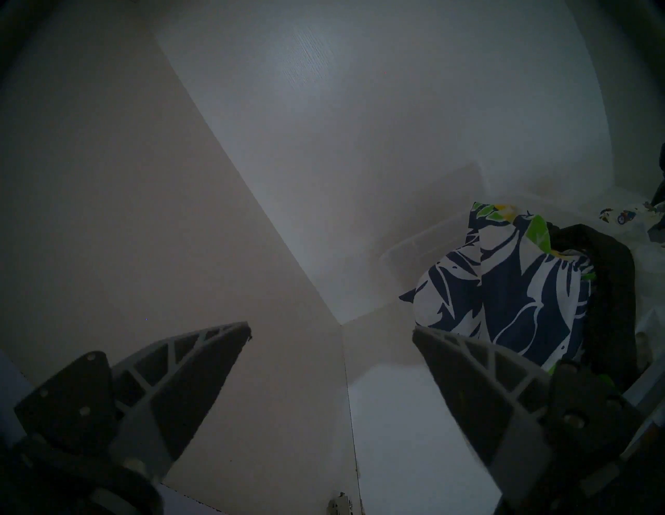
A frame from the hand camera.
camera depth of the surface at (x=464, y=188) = 56.7 cm.
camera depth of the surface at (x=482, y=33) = 42.1 cm.
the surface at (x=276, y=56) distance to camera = 43.4 cm.
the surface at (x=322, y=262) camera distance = 62.6 cm.
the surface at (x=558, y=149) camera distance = 53.2 cm.
